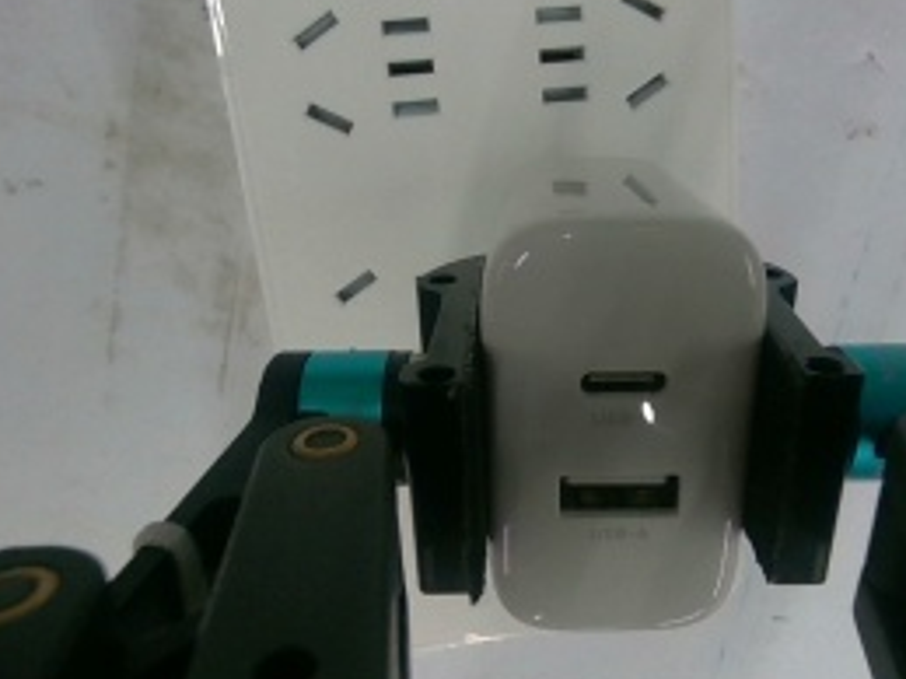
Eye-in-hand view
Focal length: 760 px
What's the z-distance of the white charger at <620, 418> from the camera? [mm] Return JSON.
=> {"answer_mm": 77}
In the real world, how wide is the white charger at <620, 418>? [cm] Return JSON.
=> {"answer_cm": 2.6}
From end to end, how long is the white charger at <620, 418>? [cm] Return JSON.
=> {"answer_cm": 4.4}
